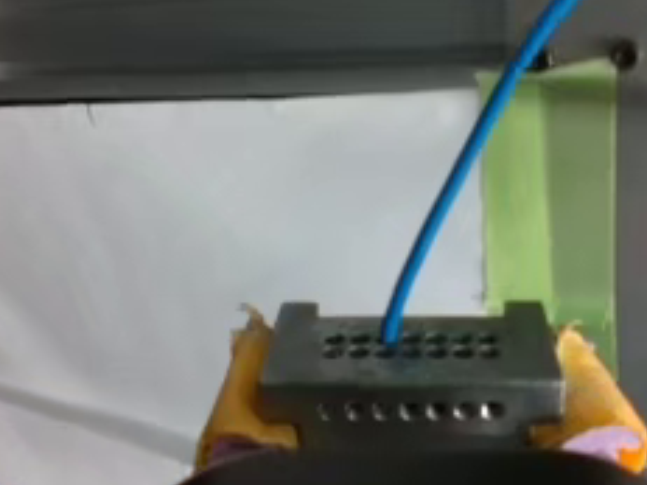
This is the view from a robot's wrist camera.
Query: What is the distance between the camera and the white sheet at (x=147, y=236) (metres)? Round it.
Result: 0.42 metres.
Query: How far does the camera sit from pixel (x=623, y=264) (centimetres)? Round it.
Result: 31 centimetres.
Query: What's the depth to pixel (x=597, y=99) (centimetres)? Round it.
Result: 29 centimetres.
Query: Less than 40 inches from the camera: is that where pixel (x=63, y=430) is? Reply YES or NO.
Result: YES.
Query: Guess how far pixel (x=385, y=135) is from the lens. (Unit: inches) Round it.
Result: 13 inches.
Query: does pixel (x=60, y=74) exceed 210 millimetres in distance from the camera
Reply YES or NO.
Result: YES.
